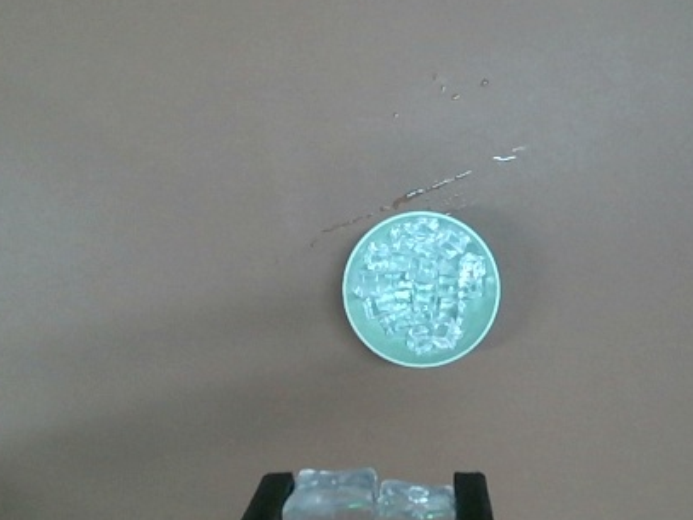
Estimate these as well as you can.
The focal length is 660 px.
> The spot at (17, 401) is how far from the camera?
67.3 cm
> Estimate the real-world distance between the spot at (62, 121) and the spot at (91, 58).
6.4 cm
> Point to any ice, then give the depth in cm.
(418, 288), 58.5 cm
